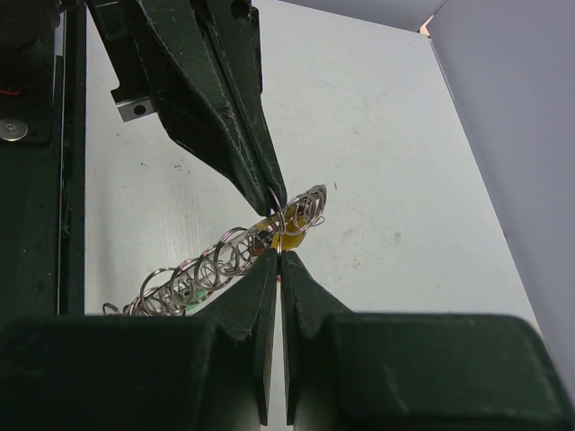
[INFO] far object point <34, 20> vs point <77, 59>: point <77, 59>
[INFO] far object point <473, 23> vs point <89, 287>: point <473, 23>
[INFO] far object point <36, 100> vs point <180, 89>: point <36, 100>
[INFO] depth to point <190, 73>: 13.8 centimeters
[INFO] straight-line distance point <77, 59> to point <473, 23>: 75.5 centimeters
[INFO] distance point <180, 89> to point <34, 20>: 29.2 centimeters
